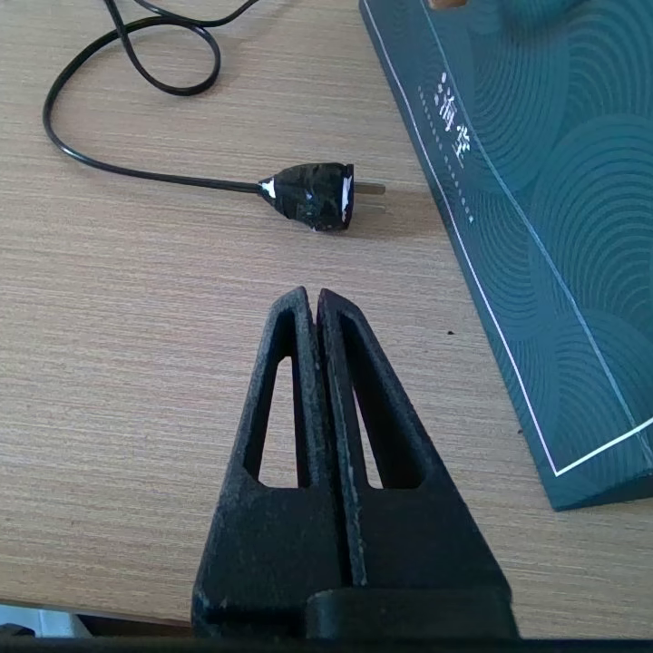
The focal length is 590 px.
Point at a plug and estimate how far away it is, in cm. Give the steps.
Pixel: (312, 189)
Opposite edges: (321, 163), (321, 230)
Size in pixels = 230 - 163 = 67 px
Real size ≈ 2.9 cm
Distance = focal length × real size / size in pixels = 590 × 2.9 / 67 = 25.5 cm
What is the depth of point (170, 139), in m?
0.299
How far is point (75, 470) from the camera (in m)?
0.221
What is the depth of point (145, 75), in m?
0.310
